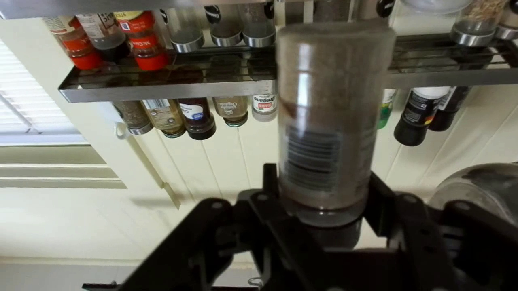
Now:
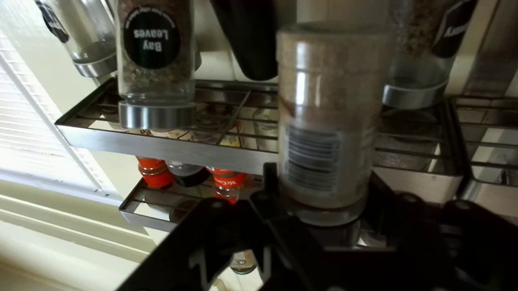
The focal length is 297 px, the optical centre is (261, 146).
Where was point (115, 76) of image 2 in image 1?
out of view
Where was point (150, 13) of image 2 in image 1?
out of view
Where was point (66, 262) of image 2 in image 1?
[10, 222]
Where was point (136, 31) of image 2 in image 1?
out of view
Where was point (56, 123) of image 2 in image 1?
out of view
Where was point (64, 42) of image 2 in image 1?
out of view
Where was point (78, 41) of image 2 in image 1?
out of view
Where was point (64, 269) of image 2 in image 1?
[10, 235]
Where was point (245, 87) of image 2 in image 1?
out of view
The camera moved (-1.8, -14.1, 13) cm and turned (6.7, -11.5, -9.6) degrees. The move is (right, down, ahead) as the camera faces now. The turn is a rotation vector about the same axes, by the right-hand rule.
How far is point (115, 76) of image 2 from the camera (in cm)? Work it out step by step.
Same point in image 1: out of view, so can't triangulate
Estimated depth ~ 31.0 cm
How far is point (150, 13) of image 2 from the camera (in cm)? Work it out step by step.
Same point in image 1: out of view, so can't triangulate
Estimated depth ~ 15.2 cm
